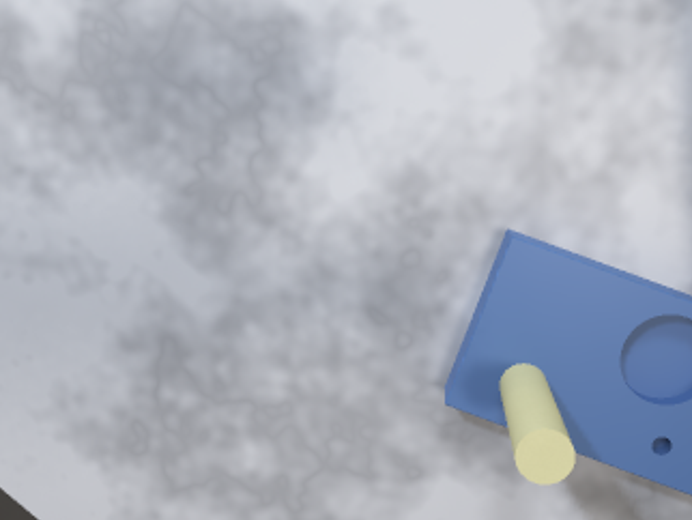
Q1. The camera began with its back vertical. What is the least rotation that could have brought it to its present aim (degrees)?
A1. about 77°

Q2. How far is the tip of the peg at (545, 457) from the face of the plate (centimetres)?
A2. about 5cm

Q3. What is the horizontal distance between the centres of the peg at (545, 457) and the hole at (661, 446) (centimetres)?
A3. about 5cm

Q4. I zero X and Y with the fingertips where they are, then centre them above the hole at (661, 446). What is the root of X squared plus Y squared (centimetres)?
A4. about 10cm

